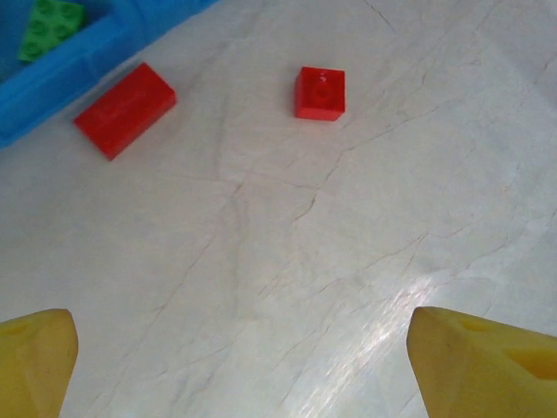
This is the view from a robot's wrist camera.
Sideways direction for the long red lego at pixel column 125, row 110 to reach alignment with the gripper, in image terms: right.
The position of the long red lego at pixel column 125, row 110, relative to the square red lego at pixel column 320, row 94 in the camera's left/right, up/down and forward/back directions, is 13.2cm left, 1.4cm down and 1.4cm back.
